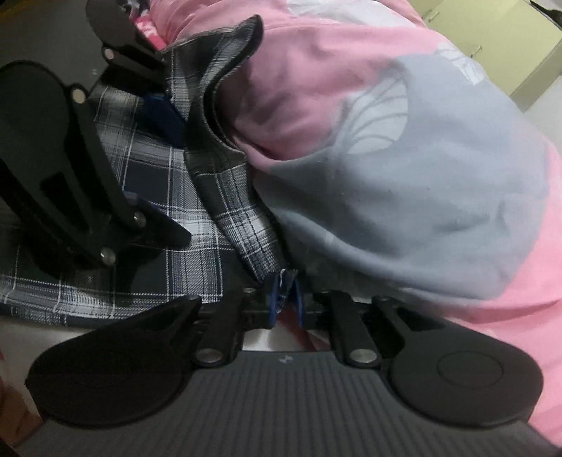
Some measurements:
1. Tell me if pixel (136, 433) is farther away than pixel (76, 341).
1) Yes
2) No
2)
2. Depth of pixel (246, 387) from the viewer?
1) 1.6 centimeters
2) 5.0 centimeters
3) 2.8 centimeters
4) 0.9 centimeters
2)
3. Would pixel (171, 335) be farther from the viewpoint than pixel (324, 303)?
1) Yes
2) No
2)
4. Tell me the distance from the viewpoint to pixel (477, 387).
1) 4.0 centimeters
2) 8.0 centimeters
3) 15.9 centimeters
1)
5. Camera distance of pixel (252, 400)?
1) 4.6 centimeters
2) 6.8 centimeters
1)
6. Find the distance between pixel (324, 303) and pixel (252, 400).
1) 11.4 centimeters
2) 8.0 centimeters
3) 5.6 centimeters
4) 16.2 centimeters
3)
